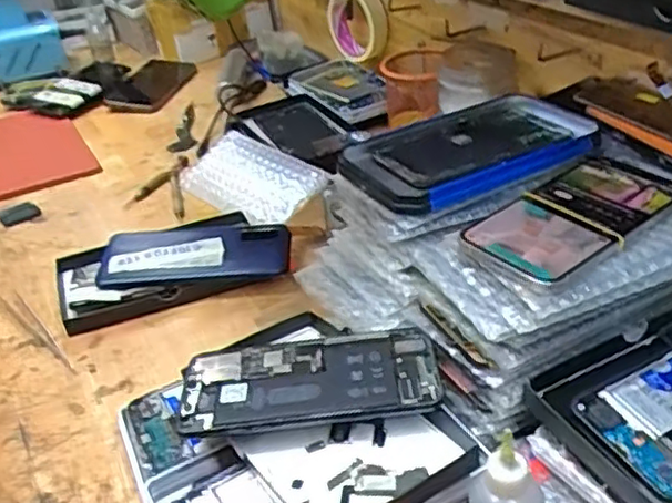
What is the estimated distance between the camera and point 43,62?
921 millimetres

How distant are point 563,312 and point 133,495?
11.01 inches

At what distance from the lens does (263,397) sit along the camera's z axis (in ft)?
1.397

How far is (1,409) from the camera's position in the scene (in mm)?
507

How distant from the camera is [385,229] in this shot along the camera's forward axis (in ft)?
1.544

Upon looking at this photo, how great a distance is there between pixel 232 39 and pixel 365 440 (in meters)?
0.840

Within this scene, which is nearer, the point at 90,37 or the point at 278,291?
the point at 278,291

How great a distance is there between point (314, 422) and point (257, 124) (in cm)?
50.0

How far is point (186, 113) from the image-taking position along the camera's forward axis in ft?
2.933

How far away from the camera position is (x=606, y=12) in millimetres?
502

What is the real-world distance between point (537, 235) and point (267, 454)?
200 mm

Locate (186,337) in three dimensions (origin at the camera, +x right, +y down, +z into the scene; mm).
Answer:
(-117, 68, 565)

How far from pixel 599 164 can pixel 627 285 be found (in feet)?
0.353

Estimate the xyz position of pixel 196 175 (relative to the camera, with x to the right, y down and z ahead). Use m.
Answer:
(-0.145, -0.079, 0.749)

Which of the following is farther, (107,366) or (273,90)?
(273,90)

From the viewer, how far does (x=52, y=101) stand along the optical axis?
0.928 metres

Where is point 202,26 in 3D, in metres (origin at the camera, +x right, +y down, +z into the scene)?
(-0.185, -0.312, 0.990)

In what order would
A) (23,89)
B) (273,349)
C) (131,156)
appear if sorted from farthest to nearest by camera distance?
(23,89)
(131,156)
(273,349)

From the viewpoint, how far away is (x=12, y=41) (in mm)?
863

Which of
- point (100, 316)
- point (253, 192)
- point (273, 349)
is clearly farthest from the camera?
point (253, 192)

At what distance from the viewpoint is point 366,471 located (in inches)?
15.09

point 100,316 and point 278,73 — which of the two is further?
point 278,73

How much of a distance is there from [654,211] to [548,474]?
17.2cm
